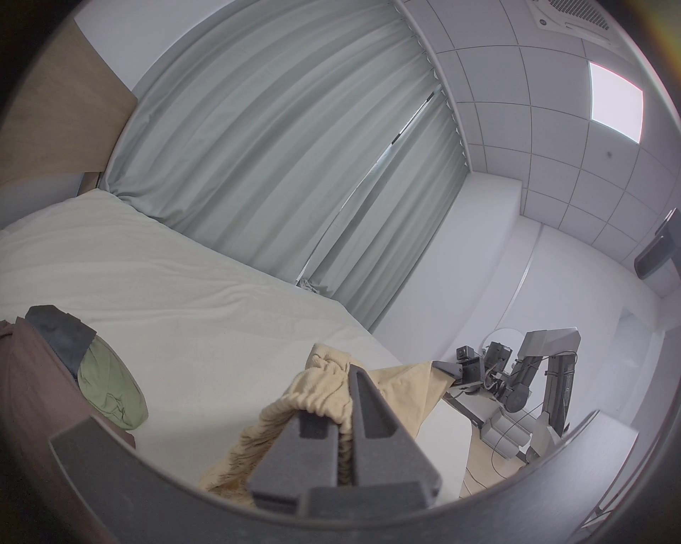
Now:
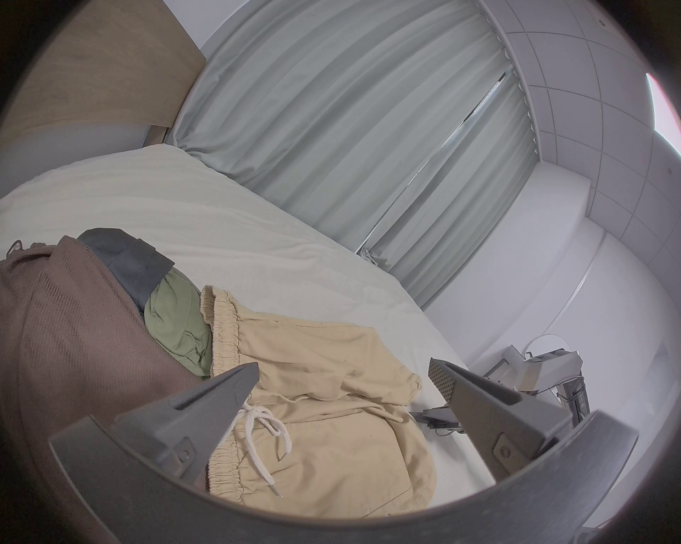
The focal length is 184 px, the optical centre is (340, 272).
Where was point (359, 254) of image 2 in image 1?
[298, 285]
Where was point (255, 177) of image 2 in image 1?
[185, 219]
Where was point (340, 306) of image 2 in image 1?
[263, 349]
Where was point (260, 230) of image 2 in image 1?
[183, 280]
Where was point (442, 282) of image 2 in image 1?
[389, 298]
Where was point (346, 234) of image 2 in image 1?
[282, 267]
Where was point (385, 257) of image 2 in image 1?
[325, 284]
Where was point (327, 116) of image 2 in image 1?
[253, 153]
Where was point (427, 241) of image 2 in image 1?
[366, 262]
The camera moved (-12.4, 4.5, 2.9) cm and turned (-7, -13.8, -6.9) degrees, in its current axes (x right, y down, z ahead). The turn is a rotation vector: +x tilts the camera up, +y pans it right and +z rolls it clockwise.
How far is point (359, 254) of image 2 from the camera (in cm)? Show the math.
In image 1: (298, 285)
Lens distortion: small
Without the rotation = (298, 285) rotated by (7, 13.8, 6.9) degrees = (343, 260)
Parallax in x = 343 − 359 = -16 px
Pixels from centre = 343 − 340 = 3 px
Depth = (focal length × move right − pixels from centre × move ahead) ÷ parallax = (184 × (-12.4) − 3 × 2.9) ÷ (-16) = (-2281.6 − 8.7) ÷ (-16) = -2290.3 ÷ (-16) = 143.1 cm
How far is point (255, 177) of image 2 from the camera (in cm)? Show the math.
In image 1: (185, 219)
Lens distortion: too large to triangulate
Depth ≈ 91.1 cm
